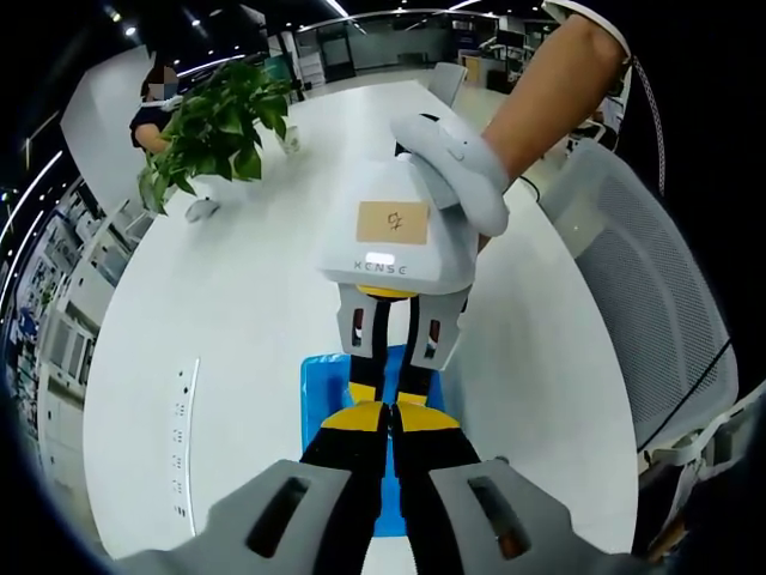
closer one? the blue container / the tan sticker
The tan sticker
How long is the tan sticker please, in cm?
Around 2.5 centimetres
